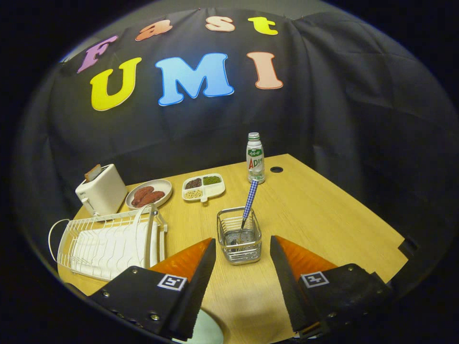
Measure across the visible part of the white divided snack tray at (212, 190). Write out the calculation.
True span ≈ 15.5 cm
Edge pixels: (181, 193), (224, 184)
Span in the image = √((224 − 181)² + (193 − 184)²) = 44 px
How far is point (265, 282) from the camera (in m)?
0.219
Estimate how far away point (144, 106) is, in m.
0.517
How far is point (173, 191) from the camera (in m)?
0.556
